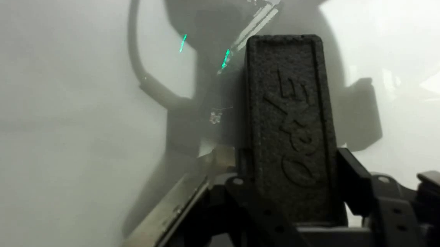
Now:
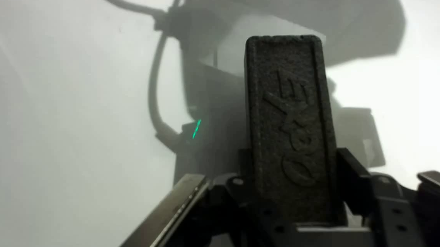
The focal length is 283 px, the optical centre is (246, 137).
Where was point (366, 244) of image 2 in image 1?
on the gripper
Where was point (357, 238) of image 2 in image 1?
on the gripper
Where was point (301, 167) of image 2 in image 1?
moved
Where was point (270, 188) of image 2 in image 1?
moved
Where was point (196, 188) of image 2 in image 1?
on the gripper
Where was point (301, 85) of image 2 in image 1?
moved
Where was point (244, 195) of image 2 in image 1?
on the gripper
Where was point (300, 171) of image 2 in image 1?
moved
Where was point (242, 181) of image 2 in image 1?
on the gripper
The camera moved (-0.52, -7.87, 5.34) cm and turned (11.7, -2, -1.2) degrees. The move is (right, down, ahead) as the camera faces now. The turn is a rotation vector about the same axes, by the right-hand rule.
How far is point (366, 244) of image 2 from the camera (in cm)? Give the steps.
In image 1: it moves with the camera, so can't triangulate
Depth by eye: about 9.0 cm
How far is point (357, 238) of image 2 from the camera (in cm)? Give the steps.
In image 1: it moves with the camera, so can't triangulate
Depth by eye: about 9.3 cm
